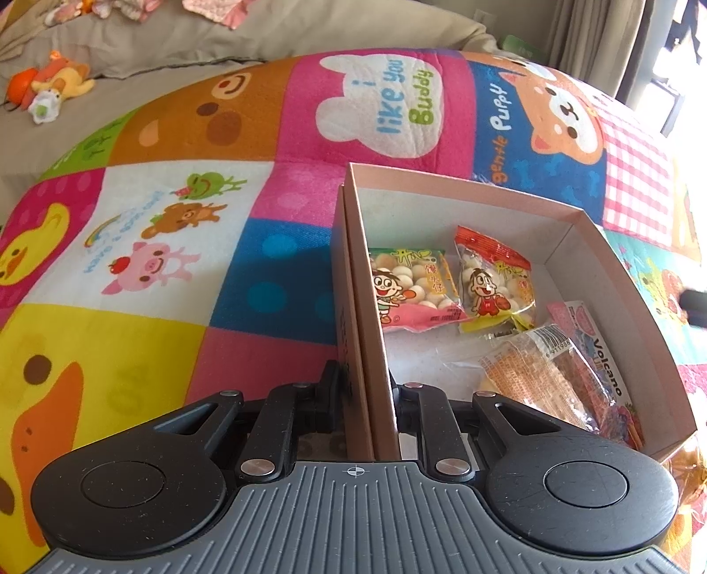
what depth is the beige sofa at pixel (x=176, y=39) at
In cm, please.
66.2
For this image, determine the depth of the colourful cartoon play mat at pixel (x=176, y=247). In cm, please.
20.5
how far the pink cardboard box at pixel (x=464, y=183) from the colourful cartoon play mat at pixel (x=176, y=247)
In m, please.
0.199
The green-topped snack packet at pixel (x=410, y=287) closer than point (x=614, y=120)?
Yes
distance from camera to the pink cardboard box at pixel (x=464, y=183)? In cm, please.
19.5
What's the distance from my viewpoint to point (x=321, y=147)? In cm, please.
29.7
